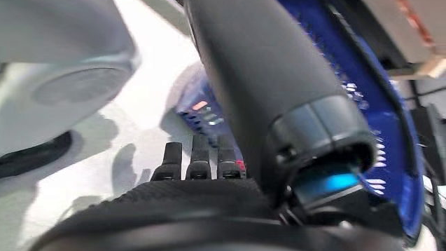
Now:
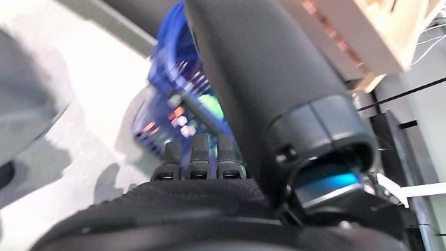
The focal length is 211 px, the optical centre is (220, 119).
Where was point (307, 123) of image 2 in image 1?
moved
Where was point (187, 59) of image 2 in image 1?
hidden
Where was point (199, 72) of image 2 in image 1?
hidden
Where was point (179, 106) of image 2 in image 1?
hidden
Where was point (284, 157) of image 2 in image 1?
on the gripper
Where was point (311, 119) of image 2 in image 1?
moved
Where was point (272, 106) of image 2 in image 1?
on the gripper
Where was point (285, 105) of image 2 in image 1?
on the gripper
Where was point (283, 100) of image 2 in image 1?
on the gripper
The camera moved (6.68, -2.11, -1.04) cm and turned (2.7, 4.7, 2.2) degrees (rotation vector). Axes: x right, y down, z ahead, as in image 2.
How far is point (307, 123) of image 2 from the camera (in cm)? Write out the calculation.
Same point in image 1: it moved, so can't triangulate
Estimated depth: about 5.0 cm
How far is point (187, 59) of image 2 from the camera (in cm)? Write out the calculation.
Same point in image 1: hidden, so can't triangulate
Estimated depth: about 47.5 cm
